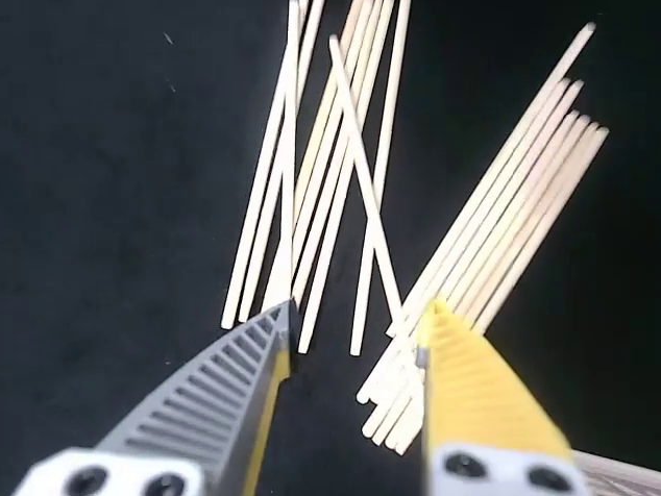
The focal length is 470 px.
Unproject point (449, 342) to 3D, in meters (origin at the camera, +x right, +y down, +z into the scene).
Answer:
(0.029, 0.023, 0.118)

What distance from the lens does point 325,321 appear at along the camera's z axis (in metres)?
0.230

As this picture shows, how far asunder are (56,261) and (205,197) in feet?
0.260

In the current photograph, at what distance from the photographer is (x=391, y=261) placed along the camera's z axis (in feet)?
0.764

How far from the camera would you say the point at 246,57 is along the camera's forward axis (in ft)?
0.800

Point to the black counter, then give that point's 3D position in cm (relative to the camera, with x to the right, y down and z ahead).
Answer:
(122,153), at (-10.5, -4.8, 23.7)

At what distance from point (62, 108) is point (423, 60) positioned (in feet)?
0.613

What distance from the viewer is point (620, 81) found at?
0.245 metres

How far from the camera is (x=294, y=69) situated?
0.243m

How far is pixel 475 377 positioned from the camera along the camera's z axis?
4.03 inches

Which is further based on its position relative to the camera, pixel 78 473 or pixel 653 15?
pixel 653 15

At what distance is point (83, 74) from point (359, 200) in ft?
0.512

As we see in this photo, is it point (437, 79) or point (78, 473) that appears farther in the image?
point (437, 79)

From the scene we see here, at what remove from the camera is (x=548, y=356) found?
0.753ft

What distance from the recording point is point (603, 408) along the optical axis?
0.228 m

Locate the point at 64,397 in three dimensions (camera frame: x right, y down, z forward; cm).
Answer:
(-12.7, 7.1, 22.5)
